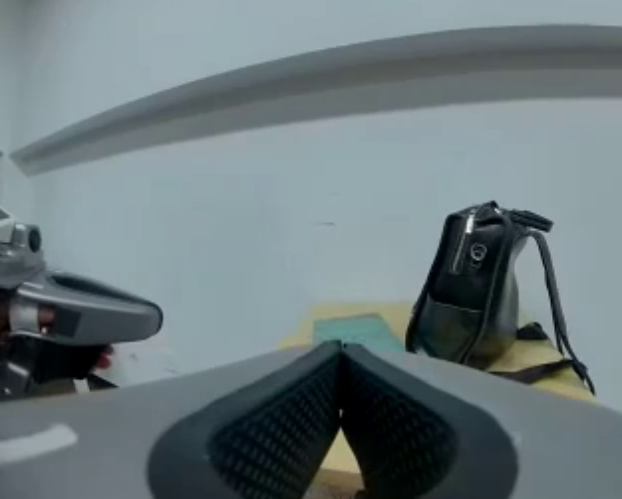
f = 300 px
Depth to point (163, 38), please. 84.2 centimeters
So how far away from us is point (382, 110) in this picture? 78.6 centimeters
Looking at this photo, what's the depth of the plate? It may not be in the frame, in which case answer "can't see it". can't see it
